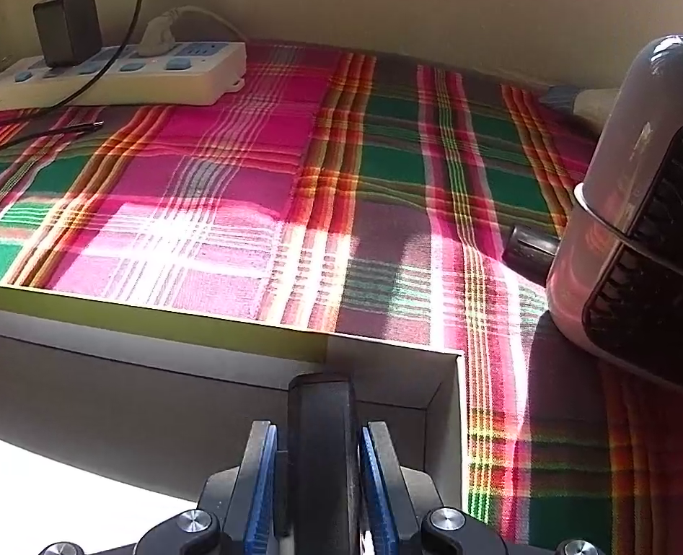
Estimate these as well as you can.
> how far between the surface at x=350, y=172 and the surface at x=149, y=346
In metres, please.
approximately 0.147m
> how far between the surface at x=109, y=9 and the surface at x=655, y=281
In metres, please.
approximately 0.493m
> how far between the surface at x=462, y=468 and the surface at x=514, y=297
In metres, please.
approximately 0.104m
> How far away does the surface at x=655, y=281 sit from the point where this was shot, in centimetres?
approximately 12.4cm
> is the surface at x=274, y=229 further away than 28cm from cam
nope
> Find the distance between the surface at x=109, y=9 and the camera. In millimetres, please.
approximately 349mm
